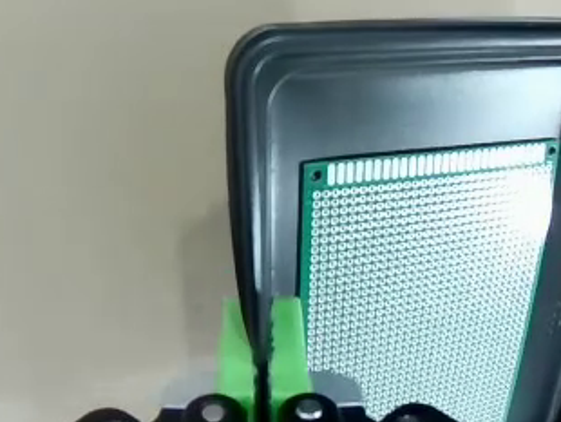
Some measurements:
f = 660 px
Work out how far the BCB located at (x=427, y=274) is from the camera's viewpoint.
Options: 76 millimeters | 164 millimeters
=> 164 millimeters
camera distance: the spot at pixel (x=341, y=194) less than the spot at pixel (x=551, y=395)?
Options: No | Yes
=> Yes
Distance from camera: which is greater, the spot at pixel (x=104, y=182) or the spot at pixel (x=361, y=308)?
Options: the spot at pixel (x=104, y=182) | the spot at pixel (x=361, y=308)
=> the spot at pixel (x=104, y=182)
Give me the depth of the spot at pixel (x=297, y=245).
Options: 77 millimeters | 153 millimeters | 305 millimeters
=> 153 millimeters
